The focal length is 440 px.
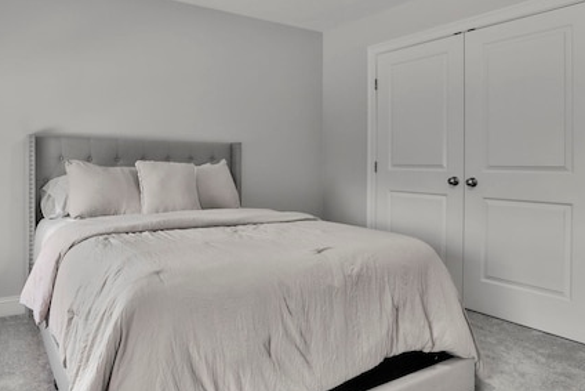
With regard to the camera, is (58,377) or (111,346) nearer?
(111,346)

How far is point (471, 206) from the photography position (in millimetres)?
3145

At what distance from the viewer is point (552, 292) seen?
2.81 m

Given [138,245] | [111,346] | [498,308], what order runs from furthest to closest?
1. [498,308]
2. [138,245]
3. [111,346]

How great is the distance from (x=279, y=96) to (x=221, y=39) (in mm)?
725

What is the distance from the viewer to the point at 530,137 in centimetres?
283

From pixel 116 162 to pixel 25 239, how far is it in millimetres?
763

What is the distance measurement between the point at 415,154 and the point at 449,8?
1.06 m

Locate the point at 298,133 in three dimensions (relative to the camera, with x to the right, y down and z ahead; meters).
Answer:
(0.05, -0.58, 4.05)

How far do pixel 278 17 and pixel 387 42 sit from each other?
3.08 feet

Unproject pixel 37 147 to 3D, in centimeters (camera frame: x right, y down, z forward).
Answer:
(-163, -31, 264)

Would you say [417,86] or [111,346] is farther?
[417,86]

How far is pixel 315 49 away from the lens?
4.12m

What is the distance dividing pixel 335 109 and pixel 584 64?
1.92m

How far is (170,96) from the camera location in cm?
324

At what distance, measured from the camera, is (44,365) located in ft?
6.64

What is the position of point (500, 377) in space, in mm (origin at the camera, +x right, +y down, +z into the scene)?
(946, 835, 2186)

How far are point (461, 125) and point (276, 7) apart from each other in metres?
1.68

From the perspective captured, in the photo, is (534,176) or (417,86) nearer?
(534,176)

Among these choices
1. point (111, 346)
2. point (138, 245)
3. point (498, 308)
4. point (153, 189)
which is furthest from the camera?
point (498, 308)

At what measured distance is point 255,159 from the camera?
3778mm

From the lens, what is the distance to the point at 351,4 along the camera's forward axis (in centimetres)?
348

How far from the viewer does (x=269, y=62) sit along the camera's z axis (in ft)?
12.5
